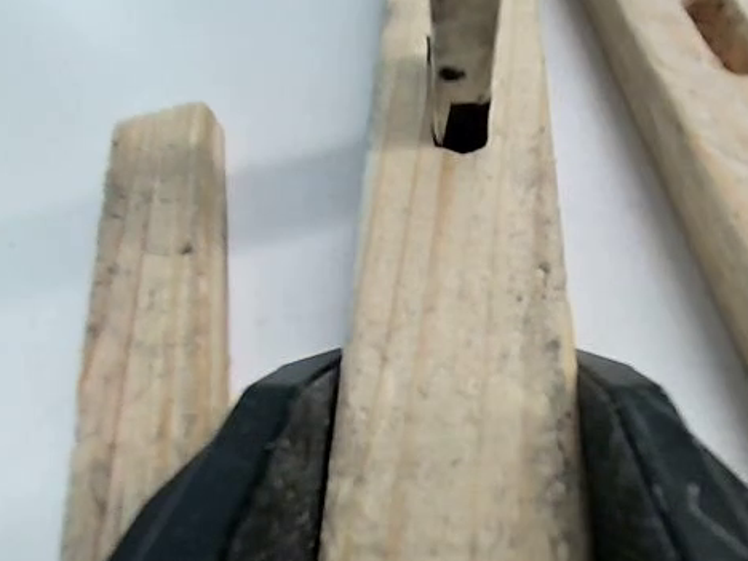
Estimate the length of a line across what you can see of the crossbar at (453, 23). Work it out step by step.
Physical size ~ 1.0 cm
Edges: (430, 23), (497, 23)
Apparent size = 497 - 430 = 67 px
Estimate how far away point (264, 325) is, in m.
0.112
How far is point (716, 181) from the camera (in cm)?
9.6
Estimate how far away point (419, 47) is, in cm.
11.2
